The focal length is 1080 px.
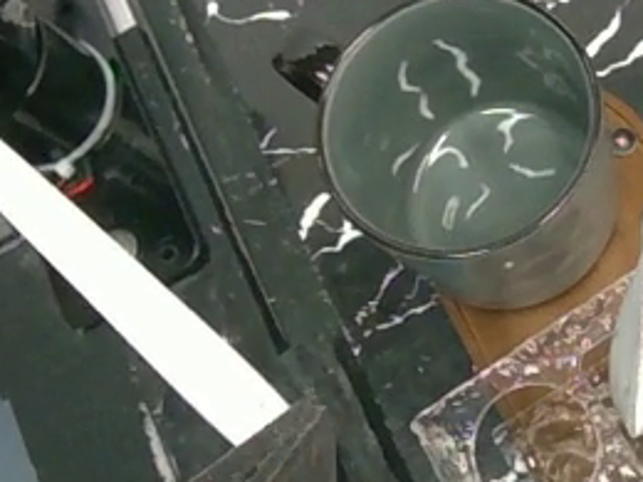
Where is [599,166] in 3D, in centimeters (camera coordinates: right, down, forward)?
(8.6, -2.3, 32.4)

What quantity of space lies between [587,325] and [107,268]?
0.475 ft

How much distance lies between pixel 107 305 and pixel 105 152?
0.290 m

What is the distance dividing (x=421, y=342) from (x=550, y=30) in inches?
6.06

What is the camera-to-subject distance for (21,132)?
0.469 meters

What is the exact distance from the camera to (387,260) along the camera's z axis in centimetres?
45.2

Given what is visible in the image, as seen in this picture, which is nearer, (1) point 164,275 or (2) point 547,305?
(2) point 547,305

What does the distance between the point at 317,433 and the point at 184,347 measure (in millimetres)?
99

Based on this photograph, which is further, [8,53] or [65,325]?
[65,325]

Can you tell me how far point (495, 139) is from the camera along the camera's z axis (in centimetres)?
40.9

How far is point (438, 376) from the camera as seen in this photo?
0.430m

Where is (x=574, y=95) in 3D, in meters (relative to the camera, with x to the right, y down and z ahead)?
(0.084, -0.049, 0.349)

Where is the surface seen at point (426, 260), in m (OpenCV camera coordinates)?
(0.033, 0.006, 0.328)

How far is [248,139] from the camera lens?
1.621 feet

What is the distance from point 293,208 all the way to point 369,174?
0.106 meters

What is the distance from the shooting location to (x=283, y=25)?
1.647ft

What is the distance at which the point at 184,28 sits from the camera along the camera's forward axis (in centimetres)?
52.4

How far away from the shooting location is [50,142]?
1.601 ft

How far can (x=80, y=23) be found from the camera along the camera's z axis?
1.790 feet

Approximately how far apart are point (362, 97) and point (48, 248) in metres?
0.165
